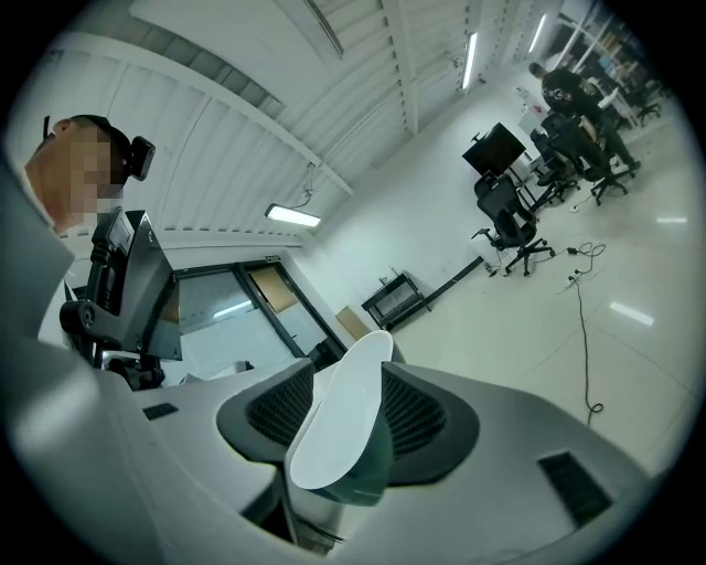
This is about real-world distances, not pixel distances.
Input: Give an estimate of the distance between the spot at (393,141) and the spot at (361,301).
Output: 333cm
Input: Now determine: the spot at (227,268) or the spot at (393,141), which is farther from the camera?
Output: The spot at (393,141)
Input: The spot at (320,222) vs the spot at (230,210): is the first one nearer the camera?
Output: No
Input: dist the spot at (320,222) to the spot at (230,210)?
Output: 204cm
